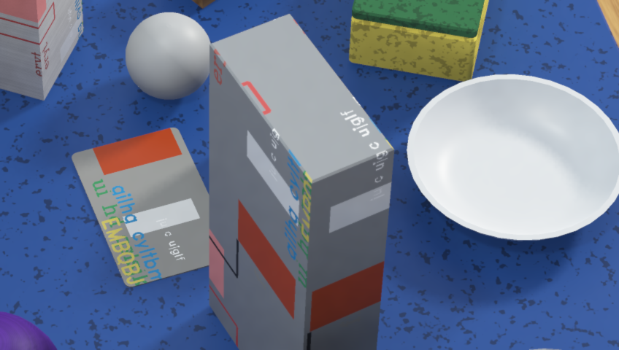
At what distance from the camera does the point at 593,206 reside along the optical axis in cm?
112.7

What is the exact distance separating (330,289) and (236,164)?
0.065 m

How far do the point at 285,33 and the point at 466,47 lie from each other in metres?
0.219

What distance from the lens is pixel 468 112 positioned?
3.827 ft

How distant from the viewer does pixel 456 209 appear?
3.705 ft

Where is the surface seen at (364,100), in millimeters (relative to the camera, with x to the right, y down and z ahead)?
(27, -36, 1183)

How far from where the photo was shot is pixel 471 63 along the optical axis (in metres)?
1.181

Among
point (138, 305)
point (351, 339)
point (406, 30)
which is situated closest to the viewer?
point (351, 339)

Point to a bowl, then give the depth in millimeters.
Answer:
(515,157), 1157 millimeters

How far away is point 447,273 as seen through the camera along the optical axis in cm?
111.4

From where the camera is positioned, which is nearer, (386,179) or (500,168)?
(386,179)

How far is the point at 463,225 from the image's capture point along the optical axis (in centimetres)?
110.8

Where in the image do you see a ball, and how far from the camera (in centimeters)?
(168, 55), 114.8 centimeters

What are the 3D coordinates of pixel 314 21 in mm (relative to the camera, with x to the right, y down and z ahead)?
(2, -77, 1217)

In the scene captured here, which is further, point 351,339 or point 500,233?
point 500,233

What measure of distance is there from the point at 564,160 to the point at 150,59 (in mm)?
204

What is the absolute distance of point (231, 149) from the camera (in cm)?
99.0

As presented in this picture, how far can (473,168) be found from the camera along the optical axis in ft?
3.778

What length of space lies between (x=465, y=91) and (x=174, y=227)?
6.20 inches
